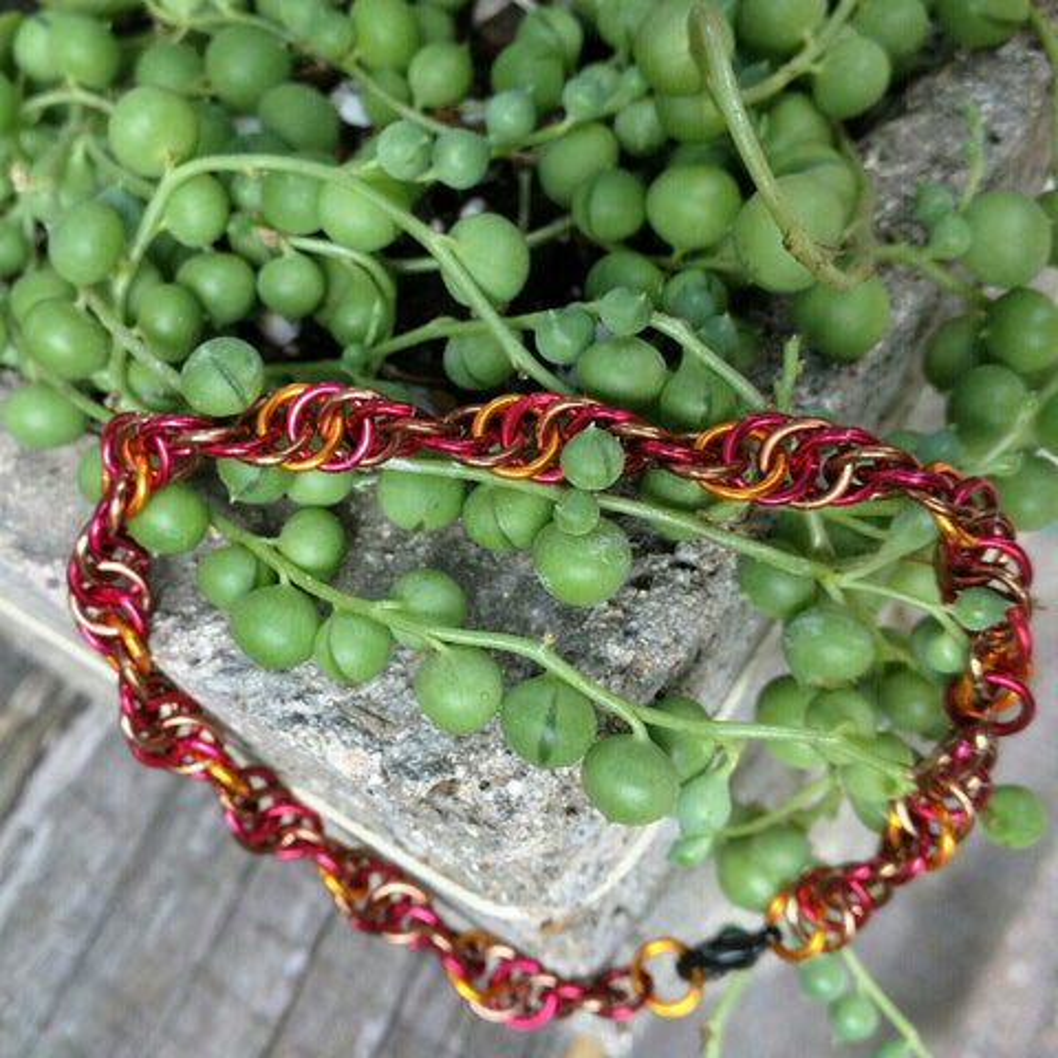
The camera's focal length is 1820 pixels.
The longest measurement of the spiral chainmaille bracelet near (532, 450) is around eight centimetres.
Along the camera's viewing axis, the black clasp is sixteen centimetres out.
Between the spiral chainmaille bracelet near (532, 450) and the black clasp near (726, 951), the distance is five centimetres.
The distance from the camera to the spiral chainmaille bracelet near (532, 450) comes out to fourteen centimetres.
